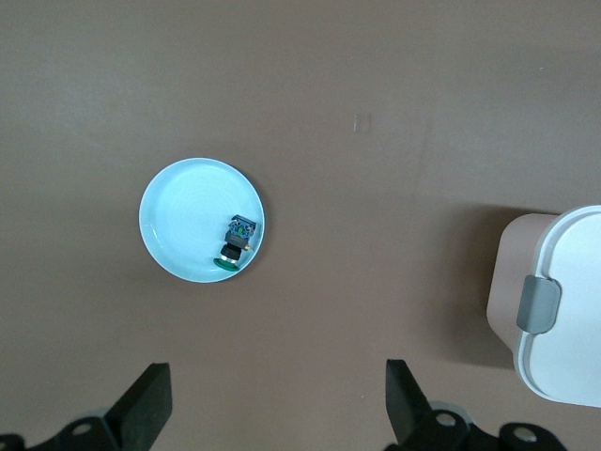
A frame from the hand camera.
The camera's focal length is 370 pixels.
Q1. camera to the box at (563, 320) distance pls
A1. 41.0 centimetres

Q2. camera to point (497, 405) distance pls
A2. 58.5 centimetres

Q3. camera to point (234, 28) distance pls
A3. 50.5 centimetres

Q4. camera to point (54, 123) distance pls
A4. 52.9 centimetres

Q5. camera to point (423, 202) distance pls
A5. 53.8 centimetres

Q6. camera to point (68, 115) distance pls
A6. 52.7 centimetres

